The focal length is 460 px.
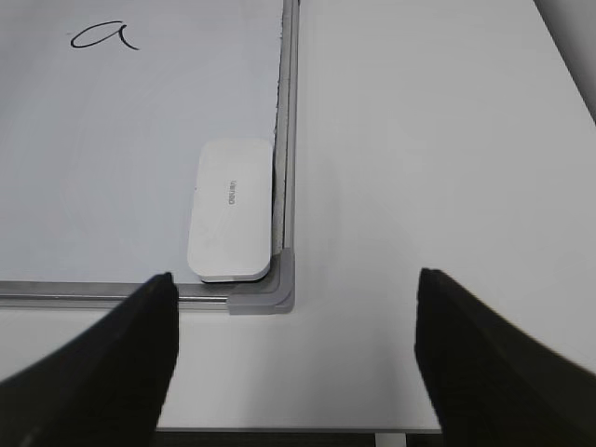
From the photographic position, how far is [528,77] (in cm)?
48.1

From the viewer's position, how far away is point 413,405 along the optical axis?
0.301 metres

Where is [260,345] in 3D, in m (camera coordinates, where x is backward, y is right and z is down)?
(-0.326, -0.028, 0.098)

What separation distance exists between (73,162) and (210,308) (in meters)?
0.196

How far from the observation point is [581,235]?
369 mm

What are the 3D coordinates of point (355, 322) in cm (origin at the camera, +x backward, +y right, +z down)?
(-33.4, 4.0, 8.5)

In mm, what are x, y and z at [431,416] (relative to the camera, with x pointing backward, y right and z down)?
(-297, 85, 136)

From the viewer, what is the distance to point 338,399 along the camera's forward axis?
1.000 feet

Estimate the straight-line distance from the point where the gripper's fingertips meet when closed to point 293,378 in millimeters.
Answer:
212

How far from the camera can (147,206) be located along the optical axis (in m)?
0.387

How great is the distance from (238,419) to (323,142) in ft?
0.819

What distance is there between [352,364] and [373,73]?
309 mm

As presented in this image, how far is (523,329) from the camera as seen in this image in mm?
326

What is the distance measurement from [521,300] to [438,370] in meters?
0.270

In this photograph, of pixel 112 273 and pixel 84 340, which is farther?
pixel 112 273

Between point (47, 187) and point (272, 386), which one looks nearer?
point (272, 386)

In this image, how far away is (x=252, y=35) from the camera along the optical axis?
1.704 ft

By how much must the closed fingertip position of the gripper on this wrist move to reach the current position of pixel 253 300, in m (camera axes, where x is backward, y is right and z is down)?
(-0.208, -0.032, 0.042)

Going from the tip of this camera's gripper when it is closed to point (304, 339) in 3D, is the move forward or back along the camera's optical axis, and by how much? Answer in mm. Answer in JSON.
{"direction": "forward", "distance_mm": 206}

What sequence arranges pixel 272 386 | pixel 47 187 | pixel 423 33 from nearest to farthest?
pixel 272 386 < pixel 47 187 < pixel 423 33

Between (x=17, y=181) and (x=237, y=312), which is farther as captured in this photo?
(x=17, y=181)

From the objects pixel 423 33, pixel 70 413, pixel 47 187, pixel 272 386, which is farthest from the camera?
pixel 423 33

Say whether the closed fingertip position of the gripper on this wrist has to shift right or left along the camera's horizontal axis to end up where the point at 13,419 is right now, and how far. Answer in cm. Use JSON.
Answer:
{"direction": "left", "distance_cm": 3.7}

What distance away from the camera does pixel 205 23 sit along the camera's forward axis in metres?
0.537

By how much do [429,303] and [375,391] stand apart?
0.223 m

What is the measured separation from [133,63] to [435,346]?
478 millimetres

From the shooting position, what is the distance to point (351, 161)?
0.420 meters
